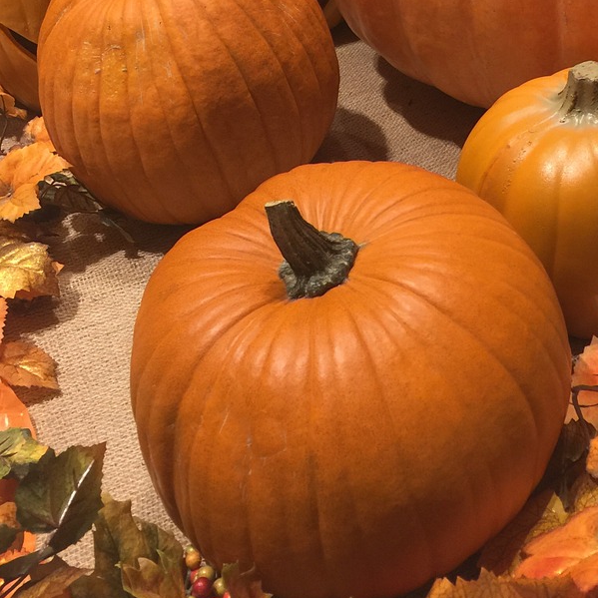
(1) Camera distance of the spot at pixel x=285, y=305?
Solution: 85.8 cm
(2) Judging from the image, how far is the smooth orange pumpkin at pixel x=349, y=380 from the spot at pixel x=327, y=543?
Solution: 9.2 cm
(3) need distance the spot at pixel x=184, y=394 to the spot at pixel x=432, y=550
Solution: 16.8 cm
(4) Where along the depth axis is the smooth orange pumpkin at pixel x=349, y=380, counting from the camera?
Solution: 82.3 cm
